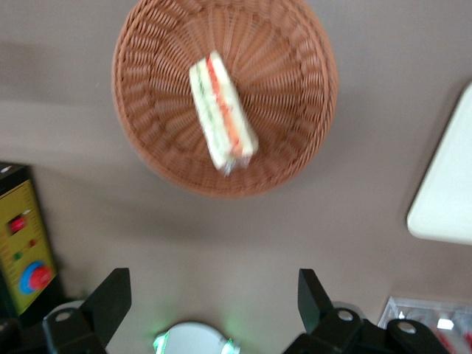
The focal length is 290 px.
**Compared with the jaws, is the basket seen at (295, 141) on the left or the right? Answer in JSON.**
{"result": "right"}

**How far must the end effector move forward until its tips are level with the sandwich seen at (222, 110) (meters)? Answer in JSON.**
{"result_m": 0.206}

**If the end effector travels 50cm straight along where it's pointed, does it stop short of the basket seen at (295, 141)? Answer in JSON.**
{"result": false}

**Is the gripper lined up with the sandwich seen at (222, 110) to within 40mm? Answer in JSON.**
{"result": false}

